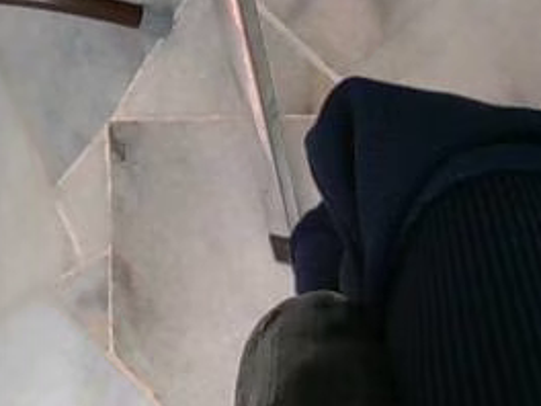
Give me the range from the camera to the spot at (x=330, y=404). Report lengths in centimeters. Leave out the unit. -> 6.4
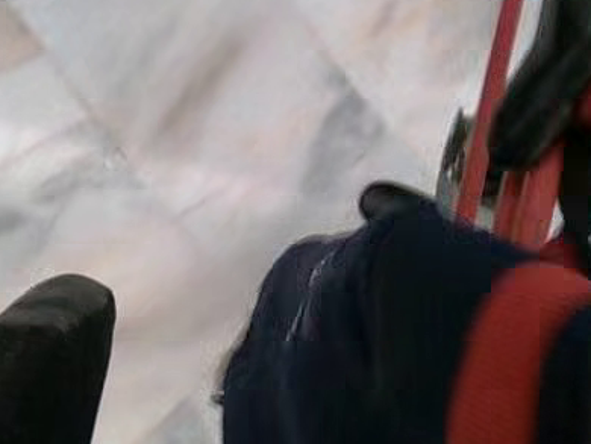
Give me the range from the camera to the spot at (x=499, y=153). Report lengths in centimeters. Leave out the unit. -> 18.4
